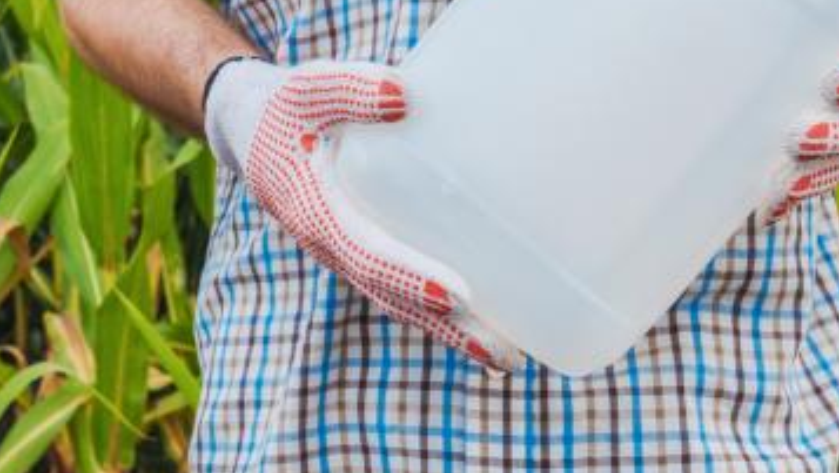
What's the distance to the white plastic jug at x=631, y=67 from the camera position, in metres? No need to be exact. Number only.

1.3

